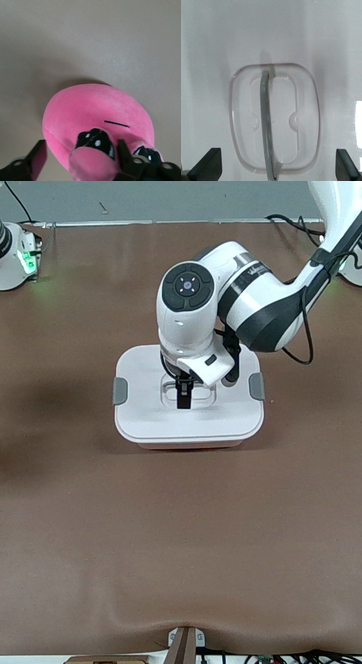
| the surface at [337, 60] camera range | 18.1cm |
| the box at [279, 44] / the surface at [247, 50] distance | 3.2cm |
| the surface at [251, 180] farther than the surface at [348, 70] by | 4.9cm |
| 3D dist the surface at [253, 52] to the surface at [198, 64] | 6.0cm |
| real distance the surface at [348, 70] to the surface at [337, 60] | 1.4cm |
